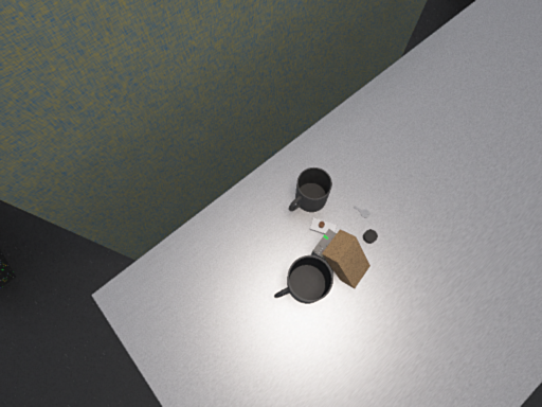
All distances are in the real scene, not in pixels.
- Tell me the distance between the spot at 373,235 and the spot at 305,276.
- 19 cm
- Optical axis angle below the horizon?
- 71°
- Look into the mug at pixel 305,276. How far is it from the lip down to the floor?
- 10 cm
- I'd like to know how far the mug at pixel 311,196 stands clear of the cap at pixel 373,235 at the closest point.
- 12 cm
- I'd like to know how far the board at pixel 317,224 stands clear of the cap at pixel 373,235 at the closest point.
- 7 cm
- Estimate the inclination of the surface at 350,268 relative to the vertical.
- 31°
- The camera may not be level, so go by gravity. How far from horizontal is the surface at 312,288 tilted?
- 0°
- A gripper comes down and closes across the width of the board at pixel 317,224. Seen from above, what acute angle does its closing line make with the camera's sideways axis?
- 67°
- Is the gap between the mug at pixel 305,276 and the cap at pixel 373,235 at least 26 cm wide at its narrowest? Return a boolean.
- false
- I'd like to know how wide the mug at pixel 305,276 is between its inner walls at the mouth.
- 9 cm
